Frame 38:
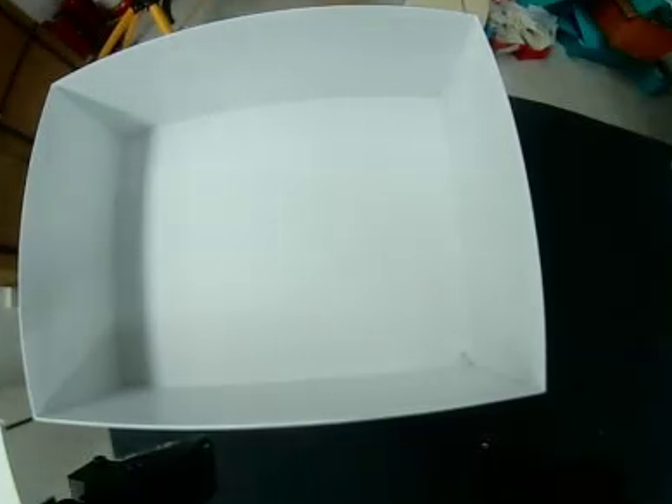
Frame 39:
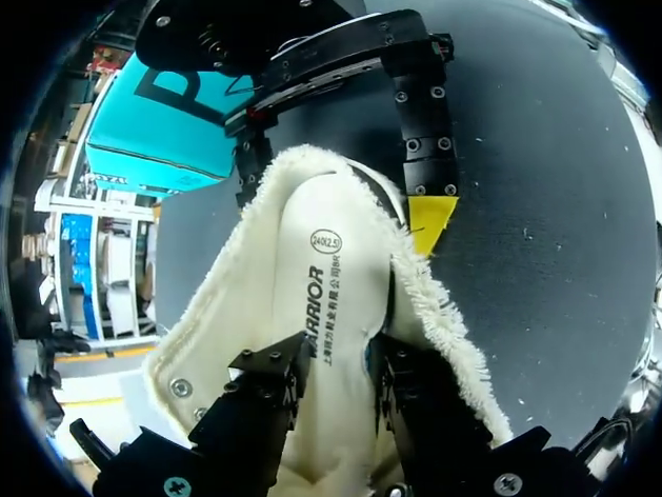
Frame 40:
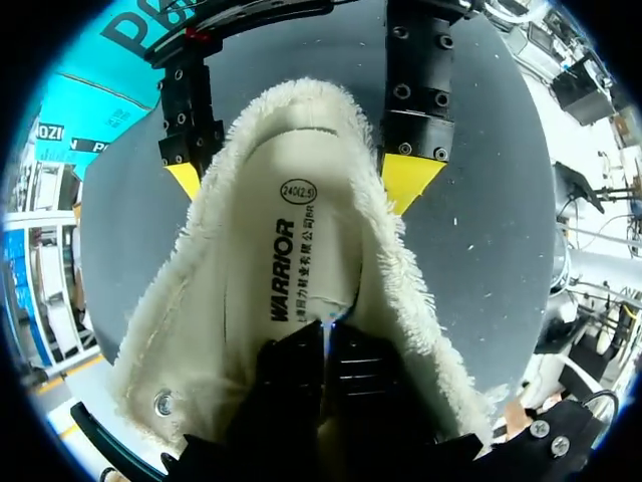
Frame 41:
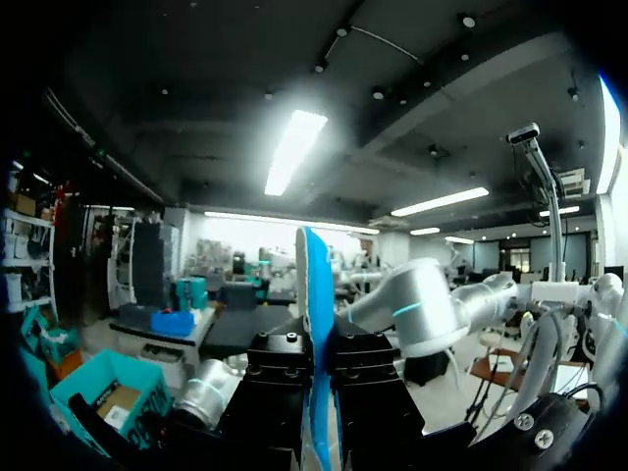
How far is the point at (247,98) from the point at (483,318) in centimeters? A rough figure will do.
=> 290 cm
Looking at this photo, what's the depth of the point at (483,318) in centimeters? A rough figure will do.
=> 35 cm
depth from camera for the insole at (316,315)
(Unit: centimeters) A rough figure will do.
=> 9 cm
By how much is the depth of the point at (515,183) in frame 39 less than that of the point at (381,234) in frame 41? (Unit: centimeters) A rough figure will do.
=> 572 cm
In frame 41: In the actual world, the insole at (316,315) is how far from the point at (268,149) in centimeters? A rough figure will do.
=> 354 cm
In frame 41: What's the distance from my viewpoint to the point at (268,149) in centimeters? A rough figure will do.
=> 316 cm
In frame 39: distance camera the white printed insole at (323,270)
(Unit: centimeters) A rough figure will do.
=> 10 cm
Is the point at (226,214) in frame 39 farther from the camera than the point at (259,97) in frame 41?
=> no
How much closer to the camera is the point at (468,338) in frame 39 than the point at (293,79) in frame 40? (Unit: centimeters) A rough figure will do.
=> 2 cm
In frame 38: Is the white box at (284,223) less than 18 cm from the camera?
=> no
